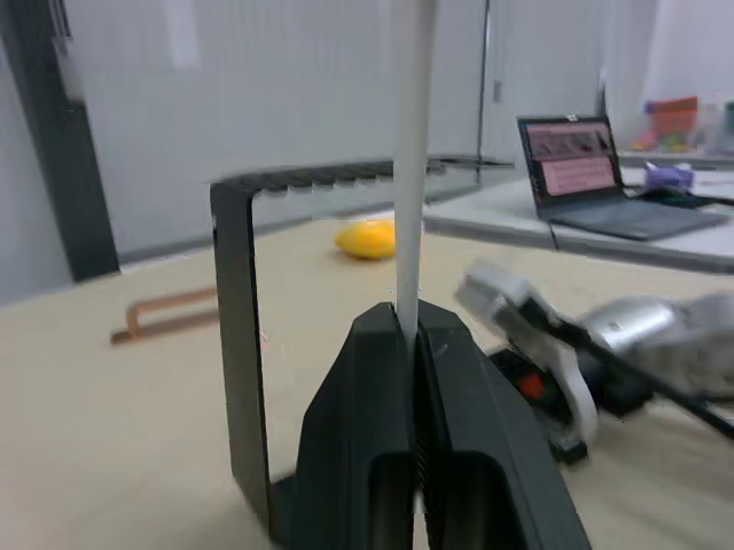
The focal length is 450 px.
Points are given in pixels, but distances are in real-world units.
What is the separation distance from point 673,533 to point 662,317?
0.114 metres

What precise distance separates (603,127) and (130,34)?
3.428 feet

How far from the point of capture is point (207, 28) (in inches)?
34.65

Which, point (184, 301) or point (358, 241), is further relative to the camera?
point (358, 241)

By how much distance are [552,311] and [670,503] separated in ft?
0.388

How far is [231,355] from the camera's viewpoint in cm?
19.5

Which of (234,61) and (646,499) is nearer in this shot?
(646,499)

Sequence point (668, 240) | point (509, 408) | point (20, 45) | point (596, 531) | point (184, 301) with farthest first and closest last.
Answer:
point (668, 240)
point (20, 45)
point (184, 301)
point (596, 531)
point (509, 408)

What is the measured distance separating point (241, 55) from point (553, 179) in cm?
73.9

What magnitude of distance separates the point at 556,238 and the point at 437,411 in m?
0.905

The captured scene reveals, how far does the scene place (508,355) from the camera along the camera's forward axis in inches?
10.33

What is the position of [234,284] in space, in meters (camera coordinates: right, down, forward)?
(-0.050, 0.004, 0.173)

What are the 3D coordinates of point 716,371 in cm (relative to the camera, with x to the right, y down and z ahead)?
(19.0, 5.2, 24.1)

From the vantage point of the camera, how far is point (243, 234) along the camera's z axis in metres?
0.156

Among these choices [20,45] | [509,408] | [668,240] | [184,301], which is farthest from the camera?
[668,240]

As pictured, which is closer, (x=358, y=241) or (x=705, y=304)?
(x=705, y=304)

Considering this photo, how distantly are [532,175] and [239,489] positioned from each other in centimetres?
93.7

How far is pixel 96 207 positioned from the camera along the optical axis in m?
0.701

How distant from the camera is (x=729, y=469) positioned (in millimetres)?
253

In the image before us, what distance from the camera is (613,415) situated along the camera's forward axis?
0.802 ft

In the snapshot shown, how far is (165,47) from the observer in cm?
81.8

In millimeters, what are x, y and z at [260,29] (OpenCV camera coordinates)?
(-226, -533, 968)

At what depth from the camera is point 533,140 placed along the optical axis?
100.3cm
